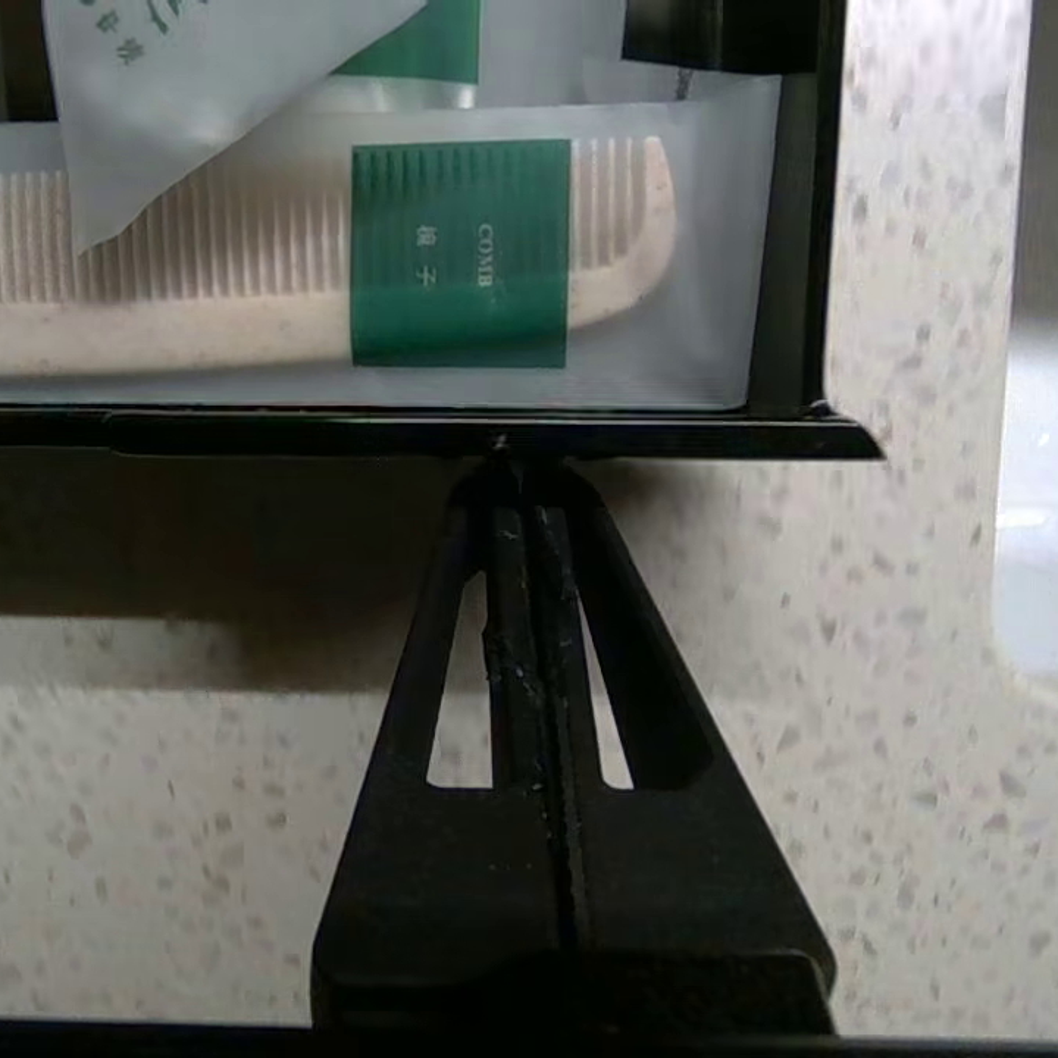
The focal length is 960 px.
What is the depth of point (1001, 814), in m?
0.161
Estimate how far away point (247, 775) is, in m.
0.164
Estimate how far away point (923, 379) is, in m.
0.155
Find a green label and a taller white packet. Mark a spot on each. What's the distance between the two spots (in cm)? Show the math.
Green label: pixel (463, 203), depth ≈ 11.8 cm
Taller white packet: pixel (177, 68), depth ≈ 11.1 cm
Difference across the image ≈ 3.6 cm
Depth difference = 11.8 - 11.1 = 0.7 cm
Distance = √(difference across the image² + depth difference²) = √(3.6² + 0.7²) = 3.7 cm
